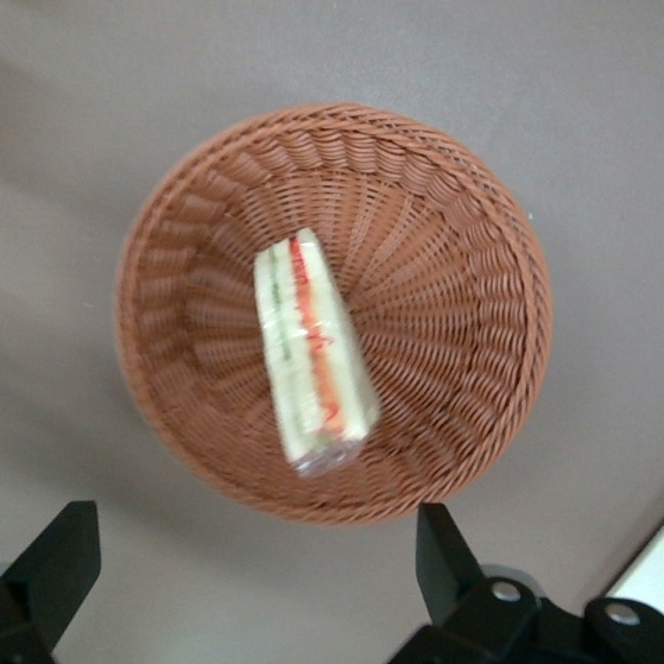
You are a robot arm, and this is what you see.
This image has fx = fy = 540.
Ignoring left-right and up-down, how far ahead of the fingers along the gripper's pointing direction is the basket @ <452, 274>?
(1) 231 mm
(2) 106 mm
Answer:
1
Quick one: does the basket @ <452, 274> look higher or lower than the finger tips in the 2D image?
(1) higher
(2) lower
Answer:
1
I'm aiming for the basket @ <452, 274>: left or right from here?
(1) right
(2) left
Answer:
1
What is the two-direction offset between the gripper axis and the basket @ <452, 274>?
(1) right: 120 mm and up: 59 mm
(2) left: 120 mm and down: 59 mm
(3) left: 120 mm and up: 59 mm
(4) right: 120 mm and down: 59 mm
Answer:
1
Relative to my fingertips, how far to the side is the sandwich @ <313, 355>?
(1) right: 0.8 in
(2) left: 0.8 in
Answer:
1
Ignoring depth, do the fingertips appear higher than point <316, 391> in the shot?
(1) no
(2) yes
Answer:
1
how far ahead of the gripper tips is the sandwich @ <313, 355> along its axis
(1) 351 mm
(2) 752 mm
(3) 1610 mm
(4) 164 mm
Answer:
4
